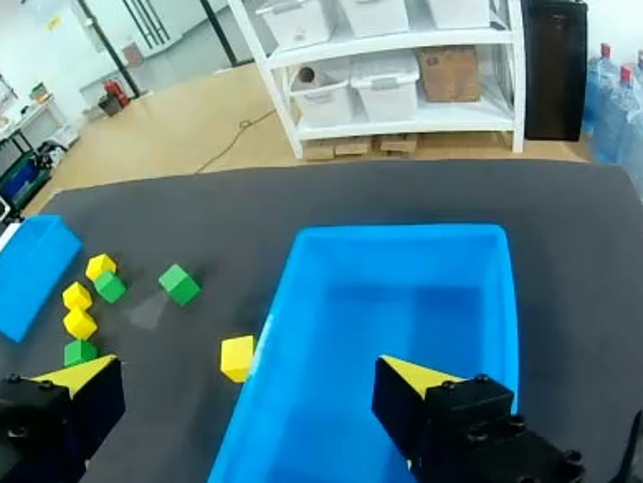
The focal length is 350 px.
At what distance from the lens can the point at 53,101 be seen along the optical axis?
3117mm

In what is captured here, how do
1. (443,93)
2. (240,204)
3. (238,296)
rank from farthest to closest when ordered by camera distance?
(443,93) > (240,204) > (238,296)

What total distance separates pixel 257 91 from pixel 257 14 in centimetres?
131.4

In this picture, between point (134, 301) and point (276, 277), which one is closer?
point (276, 277)

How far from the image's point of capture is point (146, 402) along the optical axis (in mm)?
293

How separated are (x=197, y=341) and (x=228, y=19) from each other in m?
3.443

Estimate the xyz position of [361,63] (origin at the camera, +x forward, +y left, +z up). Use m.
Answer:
(1.455, -0.208, 0.808)

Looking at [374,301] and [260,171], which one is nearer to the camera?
[374,301]

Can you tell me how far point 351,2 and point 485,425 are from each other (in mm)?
1416

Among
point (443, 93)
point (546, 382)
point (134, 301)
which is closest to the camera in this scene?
point (546, 382)

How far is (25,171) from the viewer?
2.707m

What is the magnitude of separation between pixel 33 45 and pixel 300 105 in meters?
4.192

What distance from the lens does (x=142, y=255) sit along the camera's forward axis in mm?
450

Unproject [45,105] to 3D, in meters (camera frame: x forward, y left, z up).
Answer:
(2.910, 3.147, 1.644)

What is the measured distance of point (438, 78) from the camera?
139.2cm

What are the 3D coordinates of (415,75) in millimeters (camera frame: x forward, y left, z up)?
(1305, -415, 680)

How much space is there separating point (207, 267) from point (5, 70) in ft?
15.481

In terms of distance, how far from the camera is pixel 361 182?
0.423m

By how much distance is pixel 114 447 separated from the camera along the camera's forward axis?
10.29 inches

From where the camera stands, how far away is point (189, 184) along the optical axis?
53.5 cm

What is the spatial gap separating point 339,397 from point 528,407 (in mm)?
153

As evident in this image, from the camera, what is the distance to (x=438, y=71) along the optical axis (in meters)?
1.365
